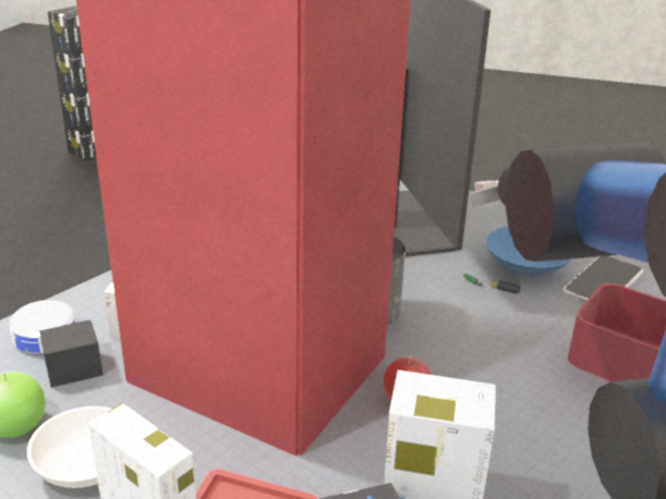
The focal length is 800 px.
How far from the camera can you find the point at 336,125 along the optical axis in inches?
29.63

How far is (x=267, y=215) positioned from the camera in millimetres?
757

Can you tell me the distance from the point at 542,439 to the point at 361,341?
0.233 meters

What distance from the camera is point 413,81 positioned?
3.954 ft

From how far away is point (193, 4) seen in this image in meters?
0.696

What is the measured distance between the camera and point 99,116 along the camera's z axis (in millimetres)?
811

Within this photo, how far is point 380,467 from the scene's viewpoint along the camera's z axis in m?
0.876

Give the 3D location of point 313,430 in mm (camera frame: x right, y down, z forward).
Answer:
(-22, 205, 899)

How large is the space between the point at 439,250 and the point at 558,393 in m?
0.360

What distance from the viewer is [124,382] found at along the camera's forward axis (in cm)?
98.7

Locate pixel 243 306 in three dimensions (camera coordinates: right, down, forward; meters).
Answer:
(-0.093, 0.059, 0.826)

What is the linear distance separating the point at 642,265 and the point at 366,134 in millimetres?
659

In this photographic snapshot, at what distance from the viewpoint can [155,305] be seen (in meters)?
0.896

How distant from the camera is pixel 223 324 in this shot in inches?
33.55

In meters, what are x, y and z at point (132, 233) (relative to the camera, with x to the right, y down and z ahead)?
(-0.219, -0.017, 0.863)

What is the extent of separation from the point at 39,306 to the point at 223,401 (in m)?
0.332

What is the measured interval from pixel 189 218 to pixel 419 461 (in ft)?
1.076

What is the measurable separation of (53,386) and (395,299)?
46.0 centimetres
